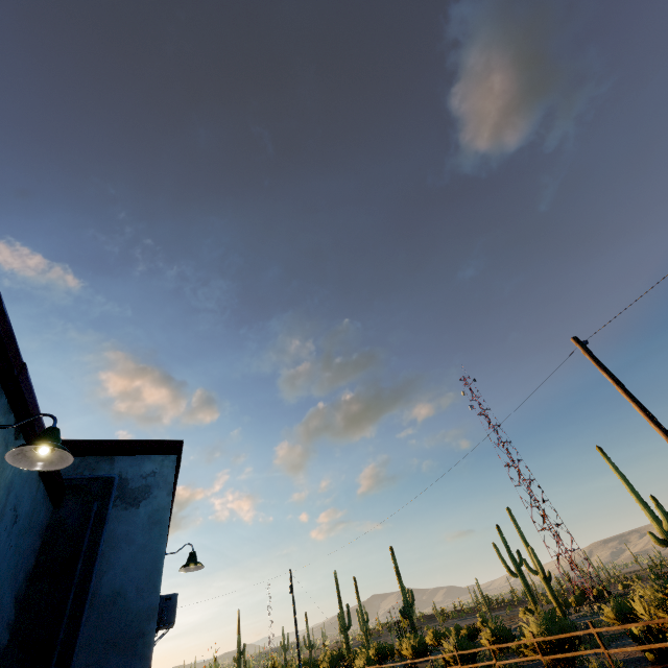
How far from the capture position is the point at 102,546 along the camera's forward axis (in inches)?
193

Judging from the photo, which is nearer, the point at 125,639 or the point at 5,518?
the point at 5,518

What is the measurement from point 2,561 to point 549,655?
1498 centimetres

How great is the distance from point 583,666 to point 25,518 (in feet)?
54.4

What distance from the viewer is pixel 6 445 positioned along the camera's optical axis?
335cm

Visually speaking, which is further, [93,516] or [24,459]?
[93,516]

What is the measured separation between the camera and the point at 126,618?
4477 mm

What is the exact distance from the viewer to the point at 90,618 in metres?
4.36

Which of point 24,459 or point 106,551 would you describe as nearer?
point 24,459

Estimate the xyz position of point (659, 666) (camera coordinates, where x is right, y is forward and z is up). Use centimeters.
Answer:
(865, 888, -884)

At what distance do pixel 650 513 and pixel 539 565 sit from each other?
1293cm

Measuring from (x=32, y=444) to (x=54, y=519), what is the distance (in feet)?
10.8

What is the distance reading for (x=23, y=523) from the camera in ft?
13.1

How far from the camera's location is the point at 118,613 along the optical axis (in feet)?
14.7

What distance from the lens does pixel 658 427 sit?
864 centimetres

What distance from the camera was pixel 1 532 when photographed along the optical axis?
3.48 m

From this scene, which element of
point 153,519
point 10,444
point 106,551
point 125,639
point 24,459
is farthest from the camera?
point 153,519

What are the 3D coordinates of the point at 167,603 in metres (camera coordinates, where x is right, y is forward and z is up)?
(-3.75, 7.52, -6.08)

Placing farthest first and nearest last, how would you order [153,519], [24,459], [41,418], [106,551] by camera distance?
1. [153,519]
2. [106,551]
3. [41,418]
4. [24,459]

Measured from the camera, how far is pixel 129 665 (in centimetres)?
420

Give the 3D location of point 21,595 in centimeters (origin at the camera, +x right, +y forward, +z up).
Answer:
(-395, 422, -330)

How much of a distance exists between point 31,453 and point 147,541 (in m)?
3.10

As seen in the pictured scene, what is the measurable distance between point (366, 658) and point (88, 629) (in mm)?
27211
